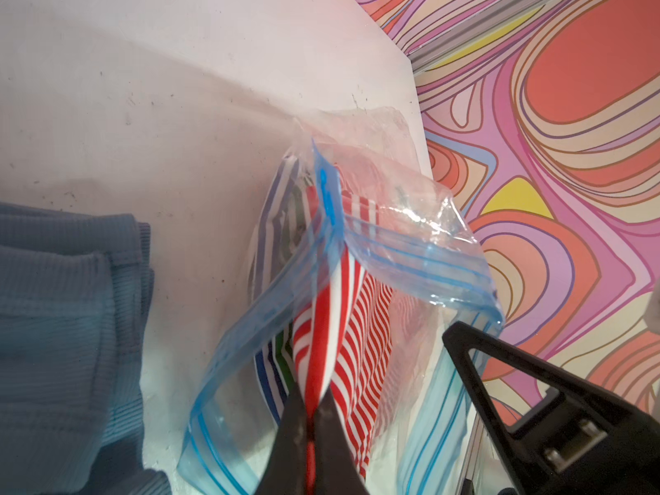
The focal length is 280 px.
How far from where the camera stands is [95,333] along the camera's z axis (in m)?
0.09

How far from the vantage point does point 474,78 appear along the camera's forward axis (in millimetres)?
597

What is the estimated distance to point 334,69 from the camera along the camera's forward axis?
32.0 cm

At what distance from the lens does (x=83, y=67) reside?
11.8 centimetres

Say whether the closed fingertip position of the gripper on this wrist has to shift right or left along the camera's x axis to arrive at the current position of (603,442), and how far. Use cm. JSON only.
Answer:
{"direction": "right", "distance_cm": 13.3}

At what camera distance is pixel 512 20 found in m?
0.55

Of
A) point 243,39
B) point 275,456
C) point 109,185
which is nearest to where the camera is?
point 275,456

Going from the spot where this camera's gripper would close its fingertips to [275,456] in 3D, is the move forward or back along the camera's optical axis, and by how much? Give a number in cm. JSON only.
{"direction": "back", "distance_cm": 3.1}

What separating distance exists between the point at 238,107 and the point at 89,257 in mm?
142

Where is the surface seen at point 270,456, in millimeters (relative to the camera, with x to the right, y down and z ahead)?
(-14, 46, 65)

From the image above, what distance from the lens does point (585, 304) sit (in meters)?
0.55

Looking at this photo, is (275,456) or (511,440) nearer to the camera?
(275,456)

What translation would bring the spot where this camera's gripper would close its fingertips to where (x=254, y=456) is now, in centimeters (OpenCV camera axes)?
(-3.7, 6.9, 6.9)

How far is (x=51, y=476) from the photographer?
2.89 inches

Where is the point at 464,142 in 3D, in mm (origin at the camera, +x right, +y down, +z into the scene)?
(285, -212, 622)

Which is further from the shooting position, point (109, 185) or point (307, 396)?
point (109, 185)

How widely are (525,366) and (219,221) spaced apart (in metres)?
0.19

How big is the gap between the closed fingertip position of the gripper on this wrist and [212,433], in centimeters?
8.8

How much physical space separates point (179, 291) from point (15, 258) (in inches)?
2.75

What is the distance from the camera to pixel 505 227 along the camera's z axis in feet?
1.97

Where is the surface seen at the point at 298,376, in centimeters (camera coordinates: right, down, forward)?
(-1.0, 3.8, 8.7)

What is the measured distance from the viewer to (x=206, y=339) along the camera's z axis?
0.495 ft

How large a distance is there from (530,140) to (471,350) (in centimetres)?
53.5

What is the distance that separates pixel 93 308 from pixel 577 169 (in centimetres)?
69.3

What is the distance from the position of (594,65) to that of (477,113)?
17.1 centimetres

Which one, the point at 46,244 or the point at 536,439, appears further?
the point at 536,439

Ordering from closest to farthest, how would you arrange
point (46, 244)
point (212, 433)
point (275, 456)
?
point (275, 456), point (46, 244), point (212, 433)
